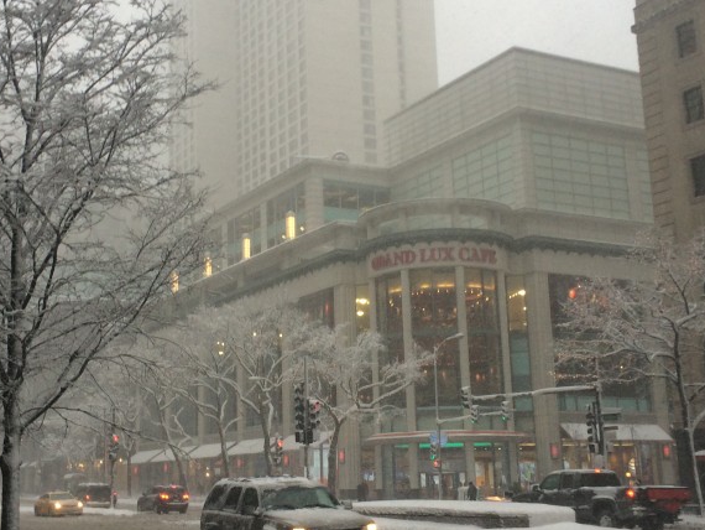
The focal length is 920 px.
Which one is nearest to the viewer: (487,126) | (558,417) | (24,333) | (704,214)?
(24,333)

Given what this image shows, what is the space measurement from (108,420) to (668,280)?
97.2ft

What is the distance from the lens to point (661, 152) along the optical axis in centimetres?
4759

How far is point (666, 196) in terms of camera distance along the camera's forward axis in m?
46.8

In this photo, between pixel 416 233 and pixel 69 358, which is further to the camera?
pixel 416 233

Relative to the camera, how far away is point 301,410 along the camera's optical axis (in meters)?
34.6

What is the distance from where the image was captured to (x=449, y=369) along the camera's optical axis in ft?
214

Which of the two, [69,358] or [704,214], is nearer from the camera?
[69,358]

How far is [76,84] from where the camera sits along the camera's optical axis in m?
13.5

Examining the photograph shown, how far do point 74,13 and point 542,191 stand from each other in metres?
65.9

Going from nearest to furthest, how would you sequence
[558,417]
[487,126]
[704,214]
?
[704,214], [558,417], [487,126]

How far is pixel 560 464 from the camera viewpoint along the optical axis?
6472cm

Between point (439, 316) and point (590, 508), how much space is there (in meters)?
36.9

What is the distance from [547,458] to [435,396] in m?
8.91

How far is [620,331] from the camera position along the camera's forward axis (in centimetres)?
3953

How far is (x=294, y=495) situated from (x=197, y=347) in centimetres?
3908

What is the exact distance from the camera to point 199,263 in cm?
1334

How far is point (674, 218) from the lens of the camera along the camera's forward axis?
1814 inches

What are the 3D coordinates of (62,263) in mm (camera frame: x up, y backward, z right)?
(27, -13197, -4236)

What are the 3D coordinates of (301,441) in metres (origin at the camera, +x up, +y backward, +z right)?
(-6.82, -35.79, -2.02)

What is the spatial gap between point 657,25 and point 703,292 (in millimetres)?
14831

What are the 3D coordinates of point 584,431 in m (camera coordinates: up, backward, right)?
(-11.35, -64.33, 15.78)

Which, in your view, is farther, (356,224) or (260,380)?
(356,224)
